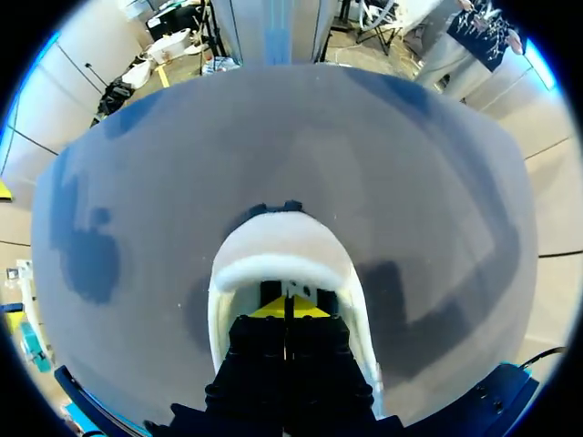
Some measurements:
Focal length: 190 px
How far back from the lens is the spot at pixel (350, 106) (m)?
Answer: 0.196 m
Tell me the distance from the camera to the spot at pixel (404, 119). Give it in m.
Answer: 0.198 m
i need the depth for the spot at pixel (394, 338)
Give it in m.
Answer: 0.162 m
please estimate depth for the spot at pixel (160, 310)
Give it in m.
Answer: 0.160 m
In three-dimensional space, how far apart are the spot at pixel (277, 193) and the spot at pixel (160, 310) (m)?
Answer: 0.181 m
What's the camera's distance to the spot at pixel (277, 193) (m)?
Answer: 0.180 m
